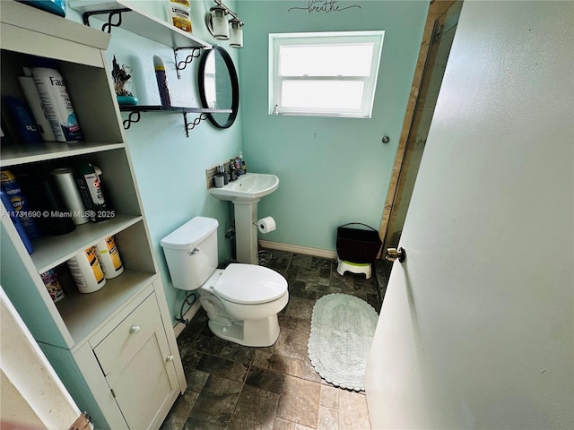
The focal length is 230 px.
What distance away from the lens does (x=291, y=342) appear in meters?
1.57

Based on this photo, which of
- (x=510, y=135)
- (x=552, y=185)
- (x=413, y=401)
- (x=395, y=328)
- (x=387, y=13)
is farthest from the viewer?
(x=387, y=13)

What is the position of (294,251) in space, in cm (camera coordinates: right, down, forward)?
(8, 40, 254)

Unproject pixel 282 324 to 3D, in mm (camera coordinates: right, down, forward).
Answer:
(-29, 801, 1697)

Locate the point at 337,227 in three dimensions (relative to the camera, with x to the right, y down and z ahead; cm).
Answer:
(50, 13, 232)

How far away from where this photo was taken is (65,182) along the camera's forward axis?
2.37ft

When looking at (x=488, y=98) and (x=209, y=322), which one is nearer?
(x=488, y=98)

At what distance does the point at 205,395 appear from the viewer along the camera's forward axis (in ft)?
4.13

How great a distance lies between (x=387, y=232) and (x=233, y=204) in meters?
1.47

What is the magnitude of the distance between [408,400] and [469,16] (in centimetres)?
115

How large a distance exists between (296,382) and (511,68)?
1574 mm

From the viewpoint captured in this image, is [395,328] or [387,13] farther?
[387,13]

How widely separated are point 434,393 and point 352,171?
171 centimetres

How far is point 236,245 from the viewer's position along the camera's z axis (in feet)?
6.82

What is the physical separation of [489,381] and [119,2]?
1414mm

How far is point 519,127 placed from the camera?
43 centimetres

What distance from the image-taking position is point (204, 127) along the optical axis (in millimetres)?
1614

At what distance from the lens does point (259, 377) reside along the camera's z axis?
4.44ft

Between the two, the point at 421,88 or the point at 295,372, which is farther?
the point at 421,88

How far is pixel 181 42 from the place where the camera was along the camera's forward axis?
1197 mm

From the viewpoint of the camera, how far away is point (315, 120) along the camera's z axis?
200 cm

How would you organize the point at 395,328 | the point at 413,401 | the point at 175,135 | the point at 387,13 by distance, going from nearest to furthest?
1. the point at 413,401
2. the point at 395,328
3. the point at 175,135
4. the point at 387,13

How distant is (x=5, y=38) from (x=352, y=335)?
195 cm
